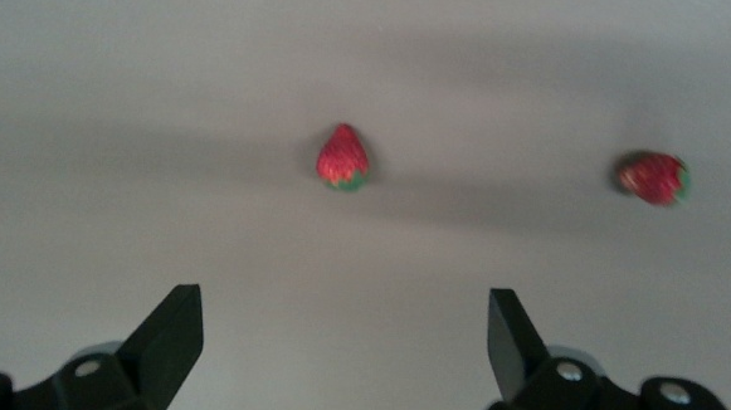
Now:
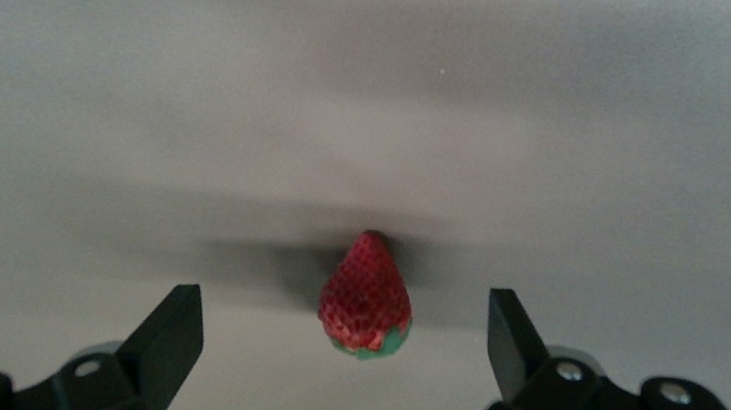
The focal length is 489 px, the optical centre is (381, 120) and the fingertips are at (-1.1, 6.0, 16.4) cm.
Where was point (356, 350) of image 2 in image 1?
[337, 182]
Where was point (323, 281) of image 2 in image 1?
[316, 156]
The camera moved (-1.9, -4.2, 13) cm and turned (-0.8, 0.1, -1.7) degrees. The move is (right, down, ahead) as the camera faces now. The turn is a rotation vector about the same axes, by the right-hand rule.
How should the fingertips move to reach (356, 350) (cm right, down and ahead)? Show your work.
Same point in image 1: (337, 182)
Lens distortion: small
With the camera's turn undone = (337, 182) rotated by (0.8, -0.1, 1.7) degrees = (334, 174)
Disparity in y = 174 - 350 = -176 px
Pixels from centre = 174 - 120 = 54 px
Depth = (focal length × move down - pixels from centre × move ahead) / disparity = (489 × (-4.2) - 54 × 13) / (-176) = (-2053.8 - 702) / (-176) = -2755.8 / (-176) = 15.7 cm
Right of the camera = (x - centre x) × depth / focal length = (356 - 381) × 15.7 / 489 = -0.8 cm
Down from the camera = (y - centre y) × depth / focal length = (350 - 120) × 15.7 / 489 = 7.4 cm
From the fingertips = (right, down, depth) - fingertips = (-0.8, 7.4, 15.7) - (-1.1, 6.0, 16.4) = (0.3, 1.4, -0.7) cm
Between the fingers? maybe
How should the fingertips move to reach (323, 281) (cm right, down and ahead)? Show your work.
Same point in image 1: (316, 156)
Lens distortion: small
With the camera's turn undone = (316, 156) rotated by (0.8, -0.1, 1.7) degrees = (314, 147)
Disparity in y = 147 - 281 = -134 px
Pixels from centre = 147 - 120 = 27 px
Depth = (focal length × move down - pixels from centre × move ahead) / disparity = (489 × (-4.2) - 27 × 13) / (-134) = (-2053.8 - 351) / (-134) = -2404.8 / (-134) = 17.9 cm
Right of the camera = (x - centre x) × depth / focal length = (323 - 381) × 17.9 / 489 = -2.1 cm
Down from the camera = (y - centre y) × depth / focal length = (281 - 120) × 17.9 / 489 = 5.9 cm
From the fingertips = (right, down, depth) - fingertips = (-2.1, 5.9, 17.9) - (-1.1, 6.0, 16.4) = (-1.0, -0.1, 1.5) cm
Between the fingers? no
